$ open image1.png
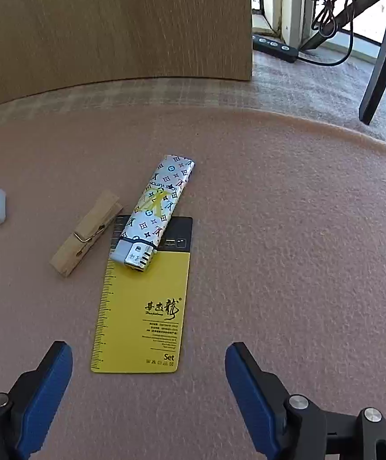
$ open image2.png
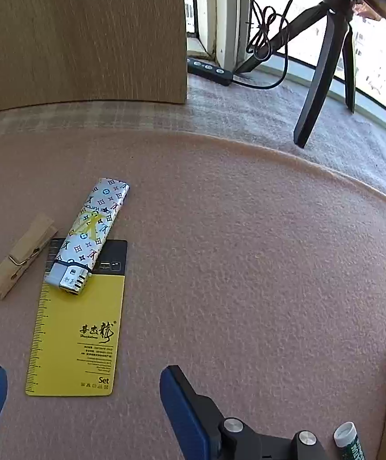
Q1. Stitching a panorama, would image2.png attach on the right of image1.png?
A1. yes

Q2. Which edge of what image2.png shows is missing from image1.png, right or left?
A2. right

